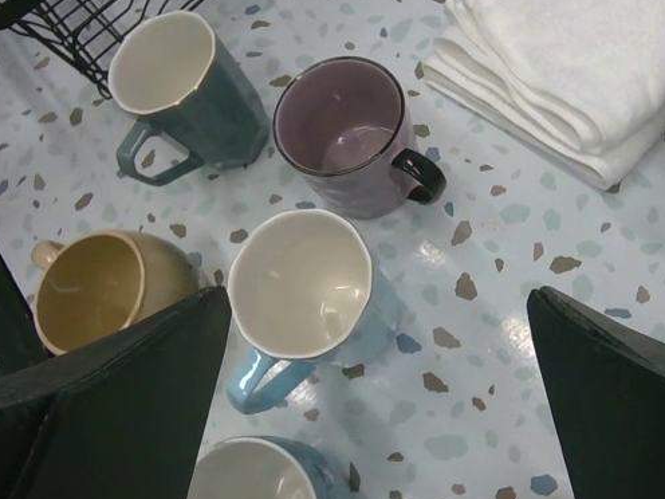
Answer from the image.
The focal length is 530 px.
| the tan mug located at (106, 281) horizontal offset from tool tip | 0.200 m to the left |
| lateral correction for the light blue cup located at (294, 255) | 0.051 m to the left |
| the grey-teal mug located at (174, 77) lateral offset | 0.152 m to the left |
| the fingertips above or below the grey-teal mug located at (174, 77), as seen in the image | below |
